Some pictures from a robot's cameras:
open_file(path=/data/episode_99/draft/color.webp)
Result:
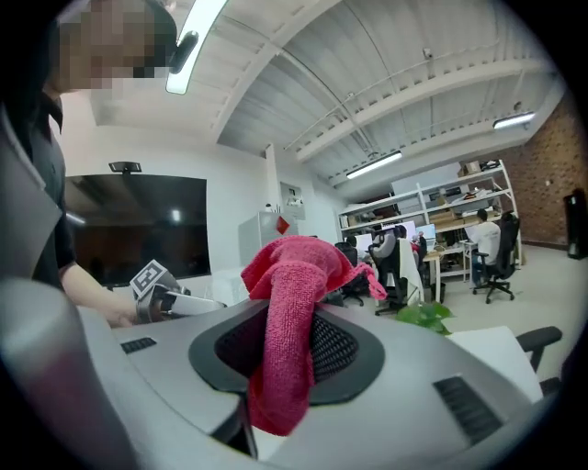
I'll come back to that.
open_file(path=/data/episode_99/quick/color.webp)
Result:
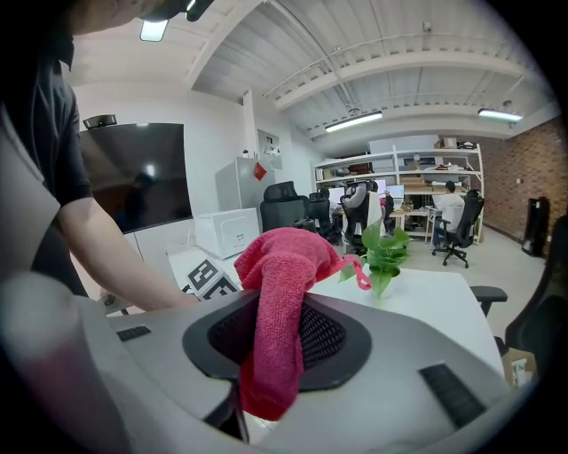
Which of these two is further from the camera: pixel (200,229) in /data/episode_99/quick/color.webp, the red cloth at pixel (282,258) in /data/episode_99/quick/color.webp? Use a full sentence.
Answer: Between pixel (200,229) in /data/episode_99/quick/color.webp and the red cloth at pixel (282,258) in /data/episode_99/quick/color.webp, the more distant from the lens is pixel (200,229) in /data/episode_99/quick/color.webp.
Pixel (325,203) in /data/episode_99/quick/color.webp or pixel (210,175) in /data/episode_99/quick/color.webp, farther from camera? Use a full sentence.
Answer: Of pixel (325,203) in /data/episode_99/quick/color.webp and pixel (210,175) in /data/episode_99/quick/color.webp, the one farther from the camera is pixel (325,203) in /data/episode_99/quick/color.webp.
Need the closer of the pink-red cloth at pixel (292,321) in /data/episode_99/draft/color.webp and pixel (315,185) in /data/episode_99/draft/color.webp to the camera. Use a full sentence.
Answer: Checking the pink-red cloth at pixel (292,321) in /data/episode_99/draft/color.webp against pixel (315,185) in /data/episode_99/draft/color.webp, the one with less depth is the pink-red cloth at pixel (292,321) in /data/episode_99/draft/color.webp.
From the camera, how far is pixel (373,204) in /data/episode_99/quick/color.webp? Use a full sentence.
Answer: Along the camera's viewing axis, pixel (373,204) in /data/episode_99/quick/color.webp is 129 cm out.
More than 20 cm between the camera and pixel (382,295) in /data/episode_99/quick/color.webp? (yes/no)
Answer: Yes
